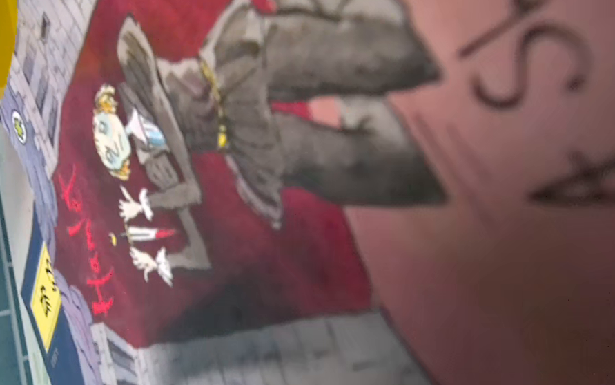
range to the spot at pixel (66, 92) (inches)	5
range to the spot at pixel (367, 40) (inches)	2
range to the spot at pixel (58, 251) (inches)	6
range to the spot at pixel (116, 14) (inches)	4
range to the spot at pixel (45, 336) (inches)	10
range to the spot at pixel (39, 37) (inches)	5
